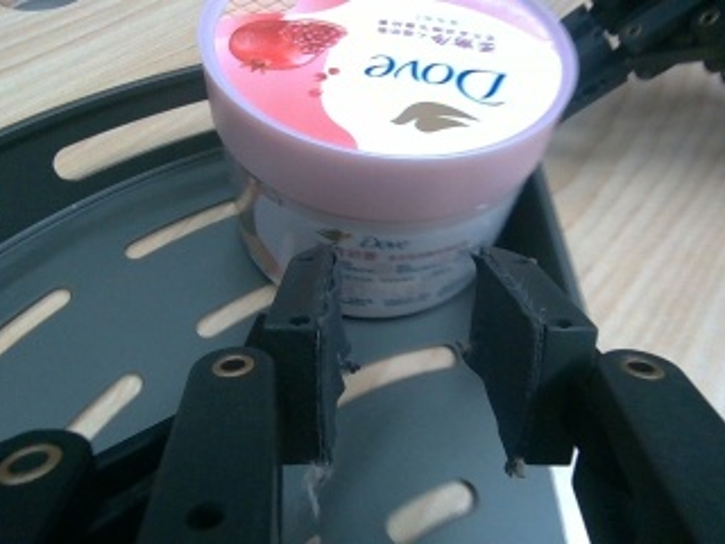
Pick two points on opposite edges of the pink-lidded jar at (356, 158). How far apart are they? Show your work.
Real size ≈ 7.5 cm
Opposite edges: (234, 158), (538, 158)
Size in pixels = 538 − 234 = 304 px
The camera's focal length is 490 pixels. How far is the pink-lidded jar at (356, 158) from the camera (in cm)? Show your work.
Depth = focal length × real size ÷ size in pixels = 490 × 7.5 ÷ 304 = 12.1 cm
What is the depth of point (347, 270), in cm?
13.6
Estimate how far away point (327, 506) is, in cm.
12.8
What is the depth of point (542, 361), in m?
0.075
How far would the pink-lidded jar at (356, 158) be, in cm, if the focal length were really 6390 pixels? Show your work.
Depth = focal length × real size ÷ size in pixels = 6390 × 7.5 ÷ 304 = 157.6 cm
